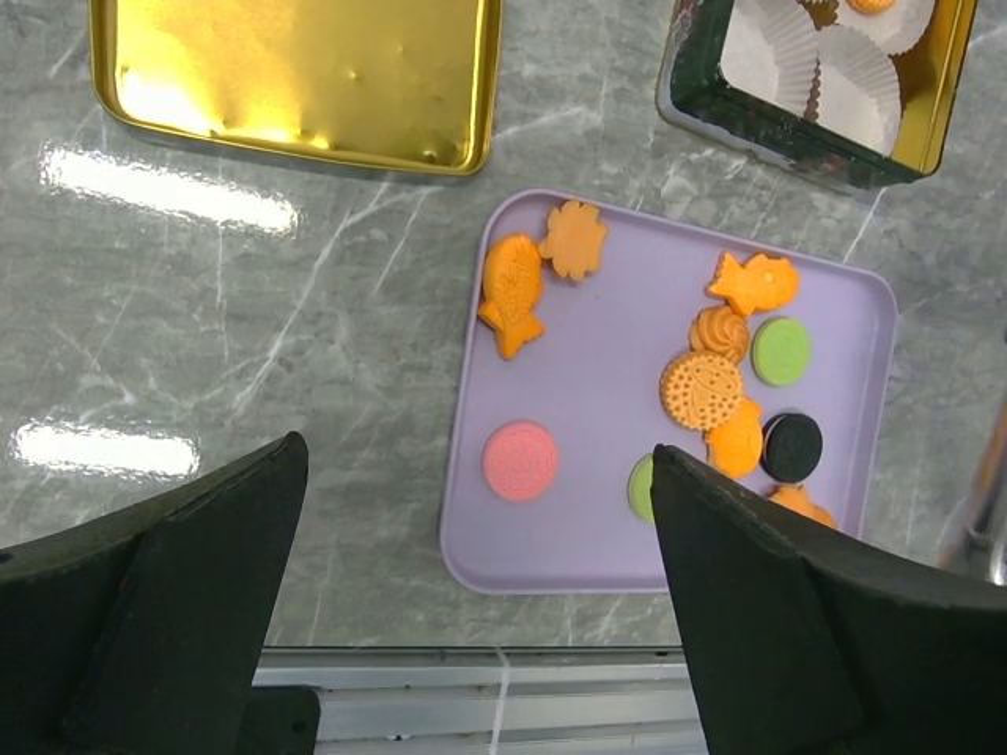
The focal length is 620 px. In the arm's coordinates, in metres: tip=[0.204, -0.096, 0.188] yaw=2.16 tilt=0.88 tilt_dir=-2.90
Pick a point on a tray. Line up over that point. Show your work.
Tray: pixel (375, 82)
Where the gripper would land: (360, 391)
Offset right in the picture ≈ 0.008 m
Offset up in the picture ≈ 0.152 m
Picture right, in the arm's axes = (cos(yaw), sin(yaw)) = (cos(2.16), sin(2.16)) = (-0.556, 0.831)
Picture up, in the arm's axes = (-sin(yaw), cos(yaw)) = (-0.831, -0.556)
Move = offset right × picture right + offset up × picture up = 0.008 × (-0.556, 0.831) + 0.152 × (-0.831, -0.556) = (-0.131, -0.078) m
New position = tip + move = (0.204, -0.096) + (-0.131, -0.078) = (0.073, -0.174) m
Distance to move = √((-0.131)² + (-0.078)²) = 0.152 m
Lined up to begin with (within 0.02 m)? 0.152 ≥ 0.02, so no
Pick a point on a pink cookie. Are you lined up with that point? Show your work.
Pink cookie: pixel (520, 455)
Where the gripper would land: (360, 391)
Offset right in the picture ≈ 0.086 m
Offset up in the picture ≈ -0.037 m
Picture right, in the arm's axes = (cos(yaw), sin(yaw)) = (cos(2.16), sin(2.16)) = (-0.556, 0.831)
Picture up, in the arm's axes = (-sin(yaw), cos(yaw)) = (-0.831, -0.556)
Move = offset right × picture right + offset up × picture up = 0.086 × (-0.556, 0.831) + (-0.037) × (-0.831, -0.556) = (-0.017, 0.092) m
New position = tip + move = (0.204, -0.096) + (-0.017, 0.092) = (0.187, -0.004) m
Distance to move = √((-0.017)² + 0.092²) = 0.094 m
Lined up (within 0.02 m)? 0.094 ≥ 0.02, so no
